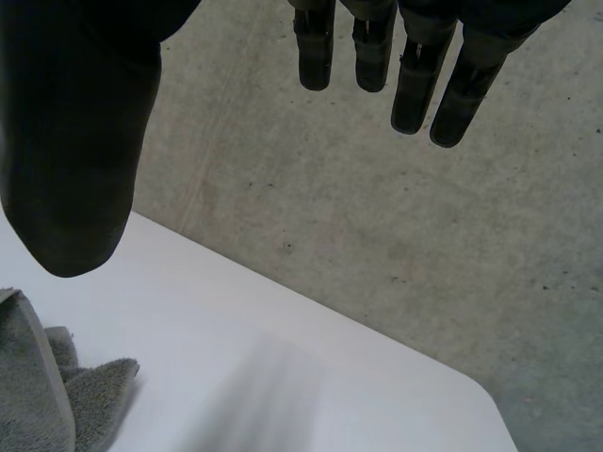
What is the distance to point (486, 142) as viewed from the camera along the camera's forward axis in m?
0.602

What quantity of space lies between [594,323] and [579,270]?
9.8cm

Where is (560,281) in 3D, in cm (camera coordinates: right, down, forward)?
(44.3, 9.8, 62.2)

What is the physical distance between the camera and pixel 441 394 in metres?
0.589

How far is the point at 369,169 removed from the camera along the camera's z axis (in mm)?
646

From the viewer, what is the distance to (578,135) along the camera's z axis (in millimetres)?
573

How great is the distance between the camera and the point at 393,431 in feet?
1.516

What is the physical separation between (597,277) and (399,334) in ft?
1.119

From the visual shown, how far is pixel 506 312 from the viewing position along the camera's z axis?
0.649 meters

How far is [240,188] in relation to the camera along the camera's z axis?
2.297ft

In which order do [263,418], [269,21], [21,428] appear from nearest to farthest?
[21,428] < [263,418] < [269,21]

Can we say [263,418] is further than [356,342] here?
No

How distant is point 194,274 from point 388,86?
45.2cm

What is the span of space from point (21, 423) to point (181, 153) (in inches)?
20.39

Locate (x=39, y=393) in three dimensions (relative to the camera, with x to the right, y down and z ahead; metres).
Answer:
(-0.205, 0.135, 0.290)

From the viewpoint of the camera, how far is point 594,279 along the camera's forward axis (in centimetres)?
61.0

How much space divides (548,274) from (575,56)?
1.136ft

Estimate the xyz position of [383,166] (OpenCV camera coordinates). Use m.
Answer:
(0.148, -0.098, 0.641)

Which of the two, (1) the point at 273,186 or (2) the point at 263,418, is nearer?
(2) the point at 263,418

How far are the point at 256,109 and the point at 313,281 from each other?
0.333 metres

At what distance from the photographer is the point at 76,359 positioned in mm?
353

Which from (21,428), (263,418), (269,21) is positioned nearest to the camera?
(21,428)

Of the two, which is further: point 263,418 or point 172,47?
point 172,47
